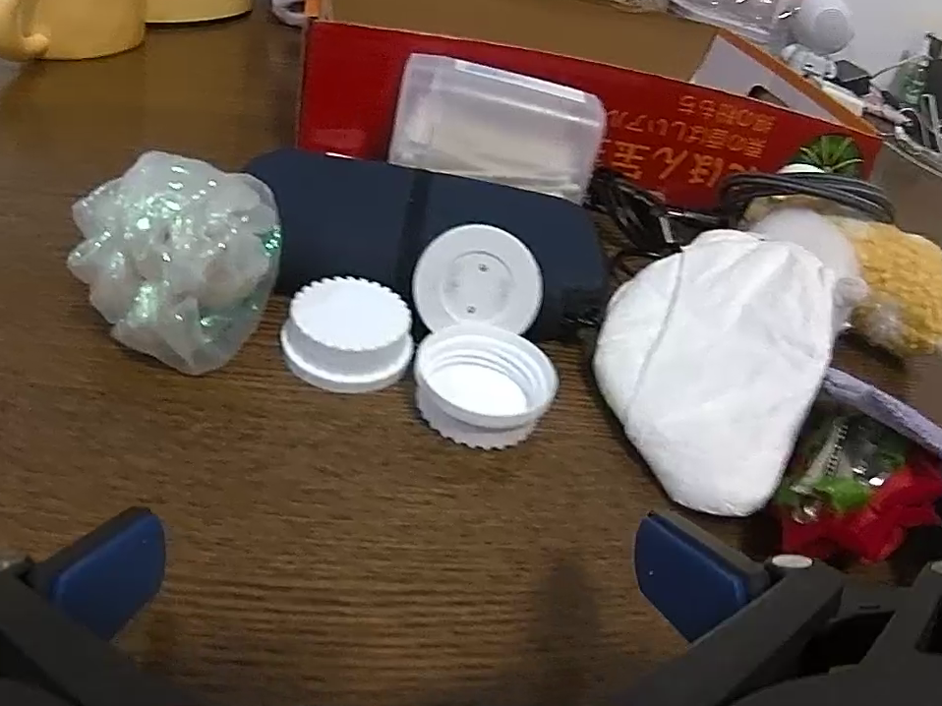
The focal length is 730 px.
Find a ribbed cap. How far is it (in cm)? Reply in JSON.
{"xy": [346, 333], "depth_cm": 21.5}
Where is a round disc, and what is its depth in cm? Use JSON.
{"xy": [476, 277], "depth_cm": 22.9}
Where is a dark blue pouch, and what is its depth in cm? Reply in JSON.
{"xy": [402, 223], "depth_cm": 24.6}
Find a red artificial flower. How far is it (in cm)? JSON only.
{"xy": [871, 514], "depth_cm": 16.5}
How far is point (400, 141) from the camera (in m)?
0.286
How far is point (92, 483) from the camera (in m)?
0.177
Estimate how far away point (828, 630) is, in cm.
8.0
